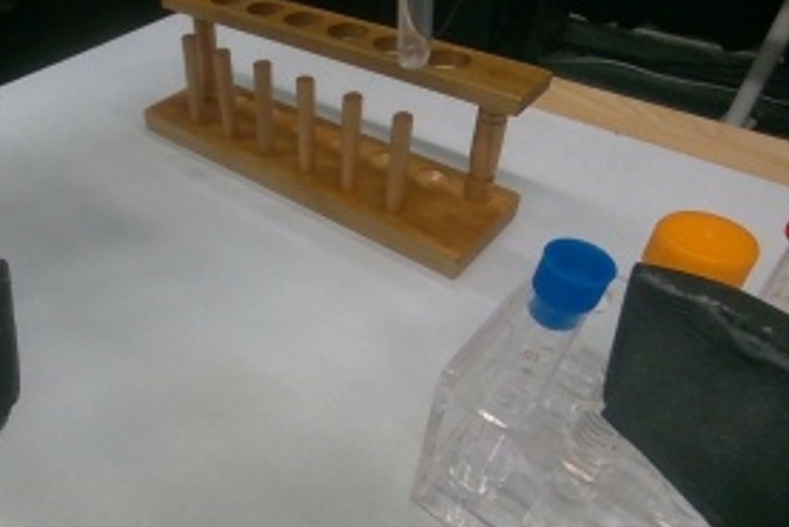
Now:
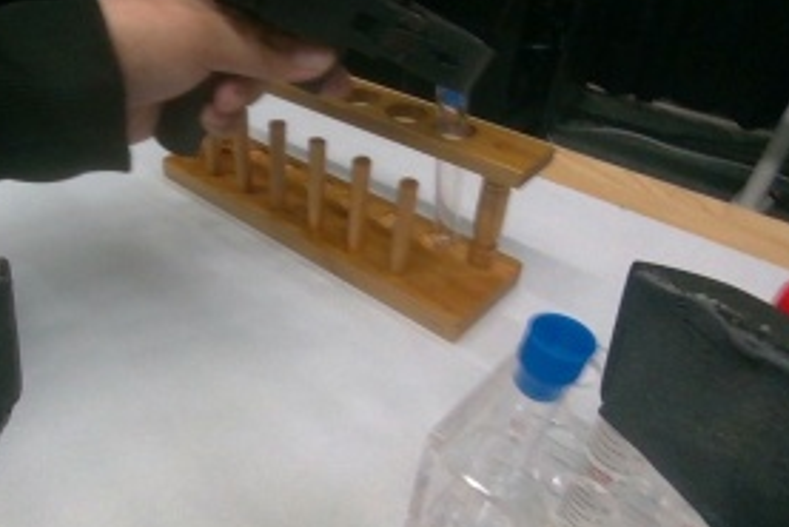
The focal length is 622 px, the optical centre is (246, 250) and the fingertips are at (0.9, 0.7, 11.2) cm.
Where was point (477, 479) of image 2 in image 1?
[491, 413]
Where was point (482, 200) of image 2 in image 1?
[478, 131]
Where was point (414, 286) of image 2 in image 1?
[411, 224]
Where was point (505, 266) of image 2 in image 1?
[503, 198]
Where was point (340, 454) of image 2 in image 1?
[347, 398]
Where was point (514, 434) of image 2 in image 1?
[527, 365]
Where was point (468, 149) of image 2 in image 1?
[462, 78]
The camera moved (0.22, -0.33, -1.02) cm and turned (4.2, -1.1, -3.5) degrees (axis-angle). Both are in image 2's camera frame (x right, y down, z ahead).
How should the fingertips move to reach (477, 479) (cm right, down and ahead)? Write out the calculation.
In image 1: (491, 413)
Lens distortion: small
Corrected for the turn = (491, 413) rotated by (-4.2, 1.1, 3.5) degrees = (499, 480)
Shift in x = 499 - 477 = 22 px
Pixels from centre = 499 - 246 = 253 px
Depth = (focal length * move right - pixels from centre * move ahead) / shift = (622 * 0.22 - 253 * (-1.02)) / 22 = (136.84 - (-258.06)) / 22 = 394.9 / 22 = 17.9 cm
Right of the camera = (x - centre x) * depth / focal length = (477 - 246) * 17.9 / 622 = 6.6 cm
Down from the camera = (y - centre y) * depth / focal length = (479 - 250) * 17.9 / 622 = 6.6 cm
From the fingertips = (right, down, depth) - fingertips = (6.6, 6.6, 17.9) - (0.9, 0.7, 11.2) = (5.7, 5.9, 6.7) cm
Between the fingers? no
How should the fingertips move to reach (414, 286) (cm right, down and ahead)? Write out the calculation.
In image 1: (411, 224)
Lens distortion: small
Corrected for the turn = (411, 224) rotated by (-4.2, 1.1, 3.5) degrees = (424, 280)
Shift in x = 424 - 414 = 10 px
Pixels from centre = 424 - 246 = 178 px
Depth = (focal length * move right - pixels from centre * move ahead) / shift = (622 * 0.22 - 178 * (-1.02)) / 10 = (136.84 - (-181.56)) / 10 = 318.4 / 10 = 31.8 cm
Right of the camera = (x - centre x) * depth / focal length = (414 - 246) * 31.8 / 622 = 8.6 cm
Down from the camera = (y - centre y) * depth / focal length = (286 - 250) * 31.8 / 622 = 1.8 cm
From the fingertips = (right, down, depth) - fingertips = (8.6, 1.8, 31.8) - (0.9, 0.7, 11.2) = (7.7, 1.1, 20.6) cm
Between the fingers? no
